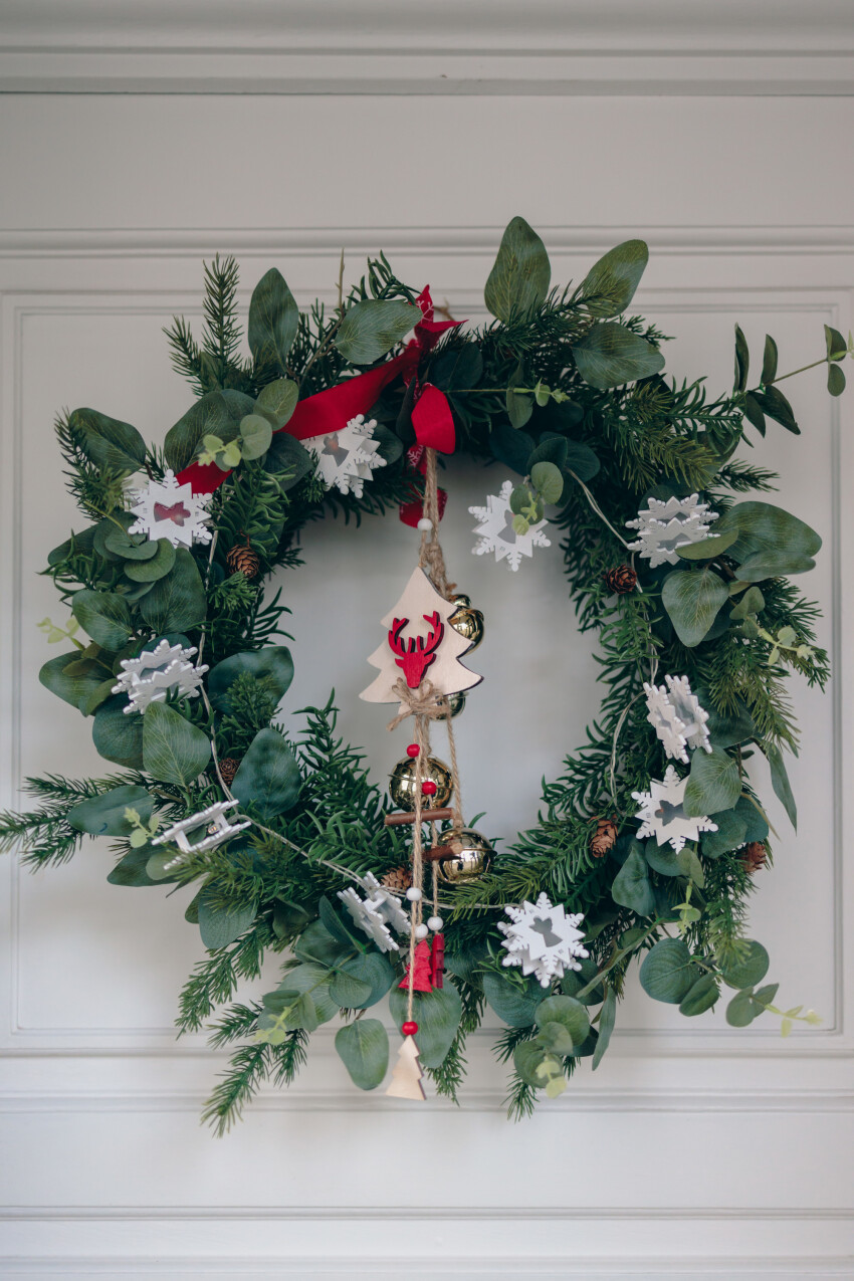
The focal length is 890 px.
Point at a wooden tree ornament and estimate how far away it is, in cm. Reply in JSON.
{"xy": [420, 646], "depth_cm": 52.8}
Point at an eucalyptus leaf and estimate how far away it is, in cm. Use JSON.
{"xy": [271, 322], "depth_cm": 53.5}
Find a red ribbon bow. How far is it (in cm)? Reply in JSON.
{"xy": [360, 400], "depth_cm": 55.7}
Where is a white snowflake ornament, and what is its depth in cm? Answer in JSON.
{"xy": [210, 828], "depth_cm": 51.6}
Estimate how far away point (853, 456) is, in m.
0.666
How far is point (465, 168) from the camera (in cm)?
66.2
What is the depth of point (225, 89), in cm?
66.3
